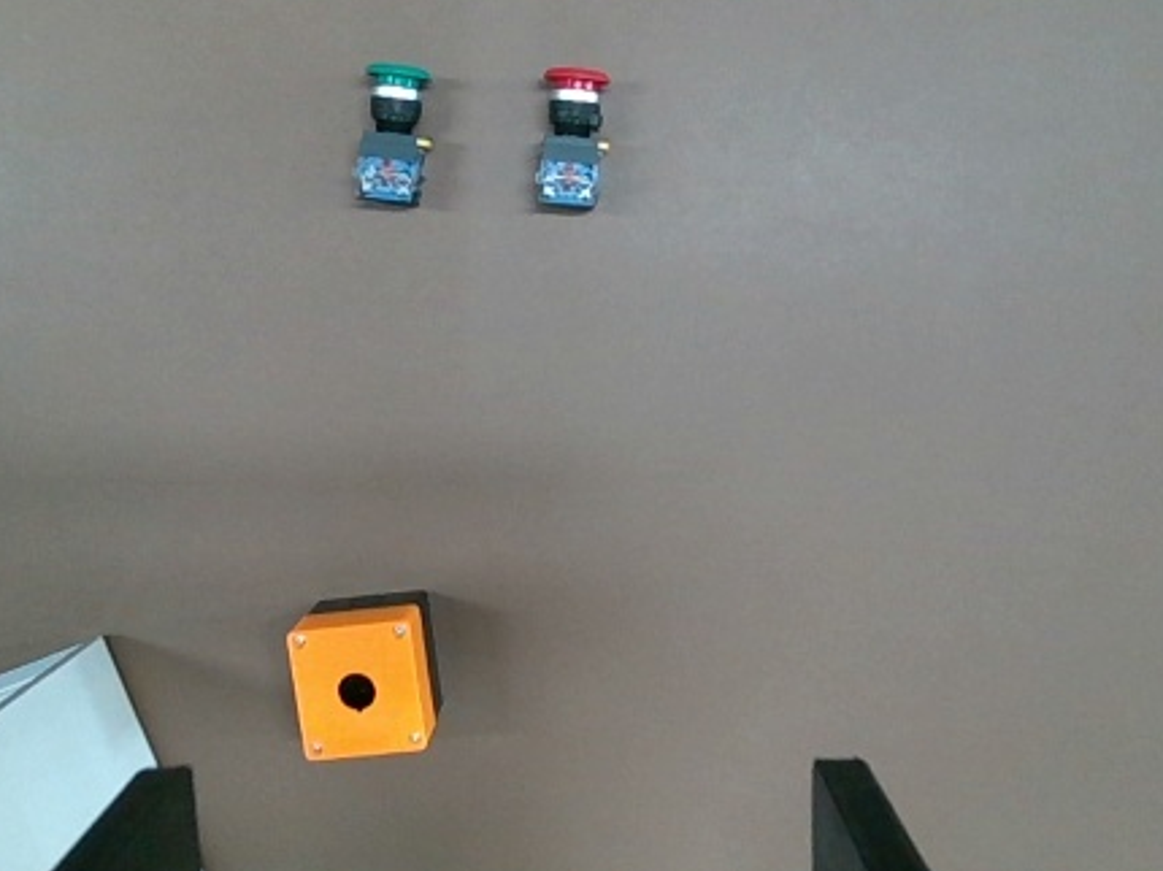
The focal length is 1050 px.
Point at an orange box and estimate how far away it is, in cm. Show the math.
Pixel: (366, 688)
Opposite edges: (297, 685), (436, 669)
Size in the image = √((436 - 297)² + (685 - 669)²) = 140 px
Physical size ≈ 8.0 cm
Depth = focal length × physical size / size in the image = 1050 × 8.0 / 140 = 60.0 cm
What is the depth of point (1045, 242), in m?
0.622
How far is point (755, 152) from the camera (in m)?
0.622
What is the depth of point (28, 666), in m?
0.654
